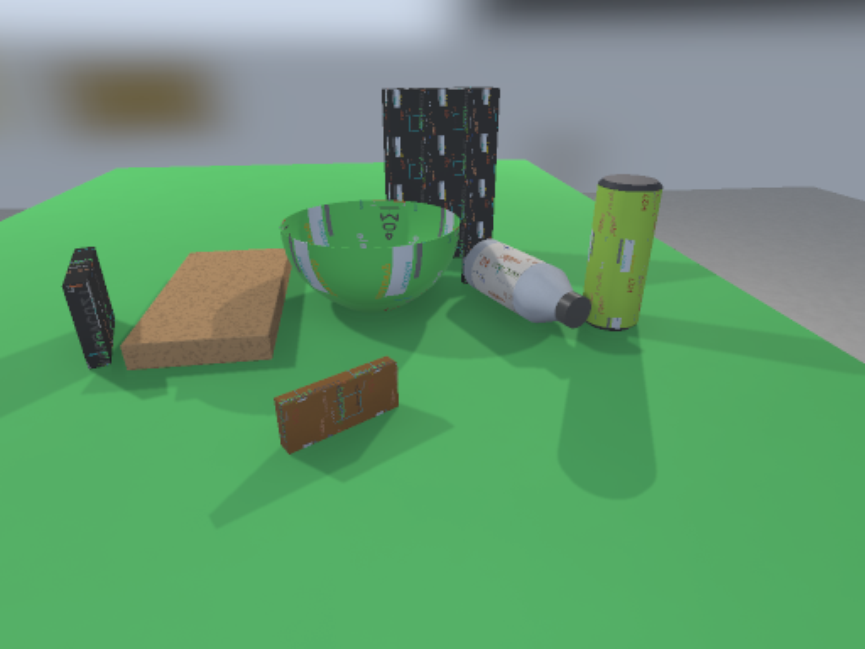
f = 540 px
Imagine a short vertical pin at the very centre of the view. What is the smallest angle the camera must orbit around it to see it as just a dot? 64°
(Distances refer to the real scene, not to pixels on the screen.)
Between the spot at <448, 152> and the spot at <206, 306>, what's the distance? 32 cm
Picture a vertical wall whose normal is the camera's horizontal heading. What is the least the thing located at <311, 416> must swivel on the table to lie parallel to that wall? 39°
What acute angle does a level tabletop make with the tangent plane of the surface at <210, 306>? 0°
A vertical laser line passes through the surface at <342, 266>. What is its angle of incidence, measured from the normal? 81°
